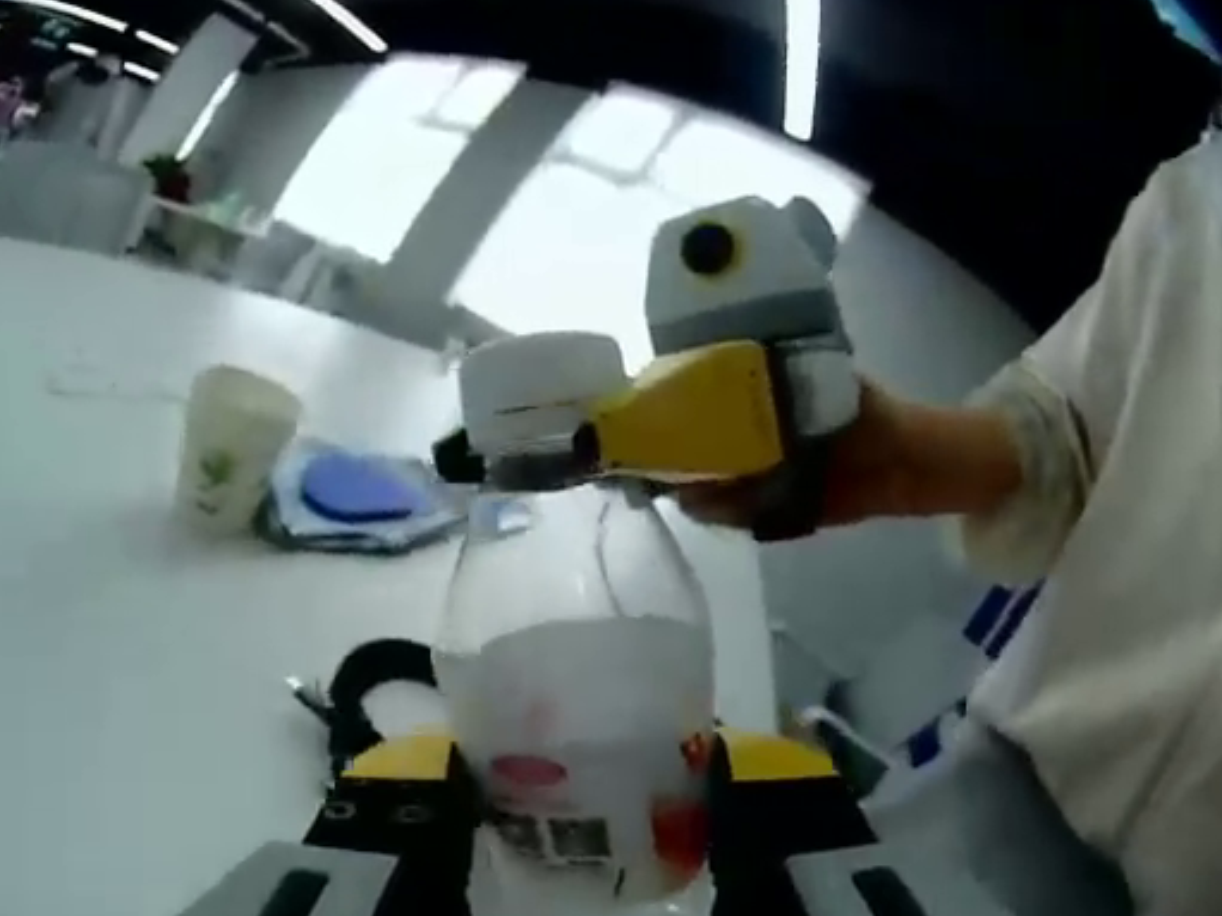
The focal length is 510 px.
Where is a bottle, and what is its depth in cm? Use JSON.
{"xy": [577, 634], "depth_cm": 7.9}
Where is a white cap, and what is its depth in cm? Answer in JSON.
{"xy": [529, 383], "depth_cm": 8.4}
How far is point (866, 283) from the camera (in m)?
1.973
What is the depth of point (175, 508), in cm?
23.4
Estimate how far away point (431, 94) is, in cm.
263.5
